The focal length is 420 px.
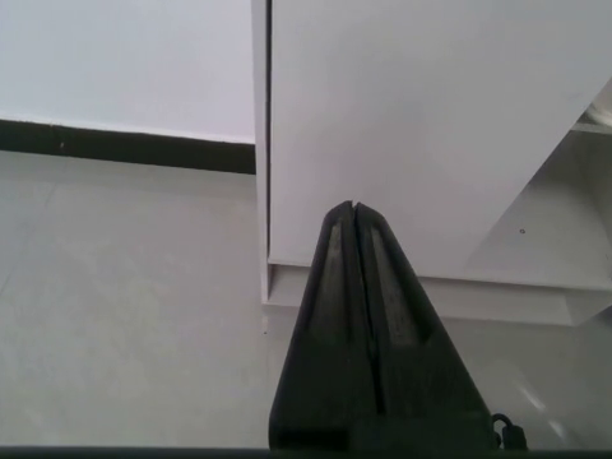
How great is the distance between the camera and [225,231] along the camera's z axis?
62.5 centimetres

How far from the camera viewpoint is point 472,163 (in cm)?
33.2

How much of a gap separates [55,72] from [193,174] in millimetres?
223

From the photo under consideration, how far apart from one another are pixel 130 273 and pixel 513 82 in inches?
20.14

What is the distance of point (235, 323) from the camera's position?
1.827 ft

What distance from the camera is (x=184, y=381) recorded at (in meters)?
0.511

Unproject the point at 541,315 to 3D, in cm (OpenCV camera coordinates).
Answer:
(34.0, 12.4, 59.0)

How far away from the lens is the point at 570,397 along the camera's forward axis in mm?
543

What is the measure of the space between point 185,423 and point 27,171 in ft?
1.498

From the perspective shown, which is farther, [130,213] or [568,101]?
[130,213]

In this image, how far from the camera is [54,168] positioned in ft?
2.151

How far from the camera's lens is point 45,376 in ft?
1.639

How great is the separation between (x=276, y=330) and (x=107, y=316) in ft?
0.714

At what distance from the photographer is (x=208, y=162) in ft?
2.172

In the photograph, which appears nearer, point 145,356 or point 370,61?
point 370,61

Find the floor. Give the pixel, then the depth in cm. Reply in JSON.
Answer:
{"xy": [80, 281], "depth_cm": 56.7}

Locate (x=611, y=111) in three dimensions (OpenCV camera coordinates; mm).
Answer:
(253, -98, 337)
